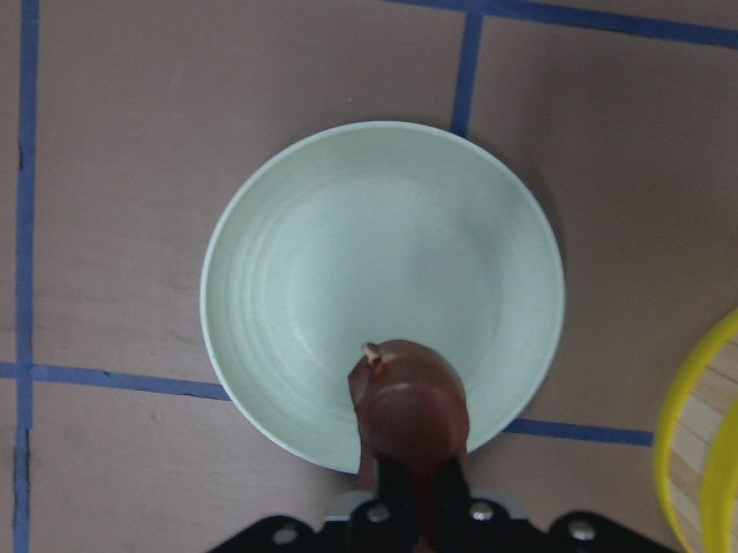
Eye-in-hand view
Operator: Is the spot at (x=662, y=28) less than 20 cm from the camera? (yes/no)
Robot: No.
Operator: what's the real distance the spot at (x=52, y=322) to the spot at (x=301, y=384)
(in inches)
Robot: 6.1 in.
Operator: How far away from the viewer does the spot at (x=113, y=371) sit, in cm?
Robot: 32.5 cm.
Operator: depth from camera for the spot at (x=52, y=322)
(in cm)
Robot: 31.9 cm.
